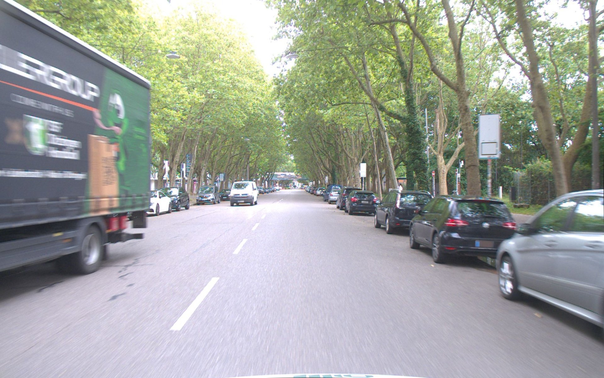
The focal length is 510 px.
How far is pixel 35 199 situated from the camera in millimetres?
7137

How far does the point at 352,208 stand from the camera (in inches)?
1173

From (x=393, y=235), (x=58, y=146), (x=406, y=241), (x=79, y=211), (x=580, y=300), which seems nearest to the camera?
(x=580, y=300)

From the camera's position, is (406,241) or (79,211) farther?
(406,241)

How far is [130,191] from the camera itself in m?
10.5

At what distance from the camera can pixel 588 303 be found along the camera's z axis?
5.67m

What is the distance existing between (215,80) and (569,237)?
41.7 m

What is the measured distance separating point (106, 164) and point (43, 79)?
2.40 metres

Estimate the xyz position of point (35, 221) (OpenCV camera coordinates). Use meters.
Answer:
(-3.80, 0.47, 7.10)

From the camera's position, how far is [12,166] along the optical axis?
6.56 metres

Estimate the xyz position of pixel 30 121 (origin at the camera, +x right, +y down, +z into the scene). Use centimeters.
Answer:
(-381, -85, 701)

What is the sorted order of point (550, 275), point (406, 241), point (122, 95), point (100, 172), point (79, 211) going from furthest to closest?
1. point (406, 241)
2. point (122, 95)
3. point (100, 172)
4. point (79, 211)
5. point (550, 275)

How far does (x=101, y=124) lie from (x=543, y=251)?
753cm

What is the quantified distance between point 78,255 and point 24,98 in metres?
3.17

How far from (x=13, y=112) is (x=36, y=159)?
0.77 meters

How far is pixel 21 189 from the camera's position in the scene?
22.1ft

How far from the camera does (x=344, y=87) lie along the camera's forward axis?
1397 inches

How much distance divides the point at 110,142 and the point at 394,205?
33.9 feet

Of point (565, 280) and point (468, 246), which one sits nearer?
point (565, 280)

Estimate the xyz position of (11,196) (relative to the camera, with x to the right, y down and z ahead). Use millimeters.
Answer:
(-3770, 123, 6480)

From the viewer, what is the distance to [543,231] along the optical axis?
6905 mm

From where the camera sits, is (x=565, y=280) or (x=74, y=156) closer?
(x=565, y=280)

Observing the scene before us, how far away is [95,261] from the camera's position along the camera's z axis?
921cm
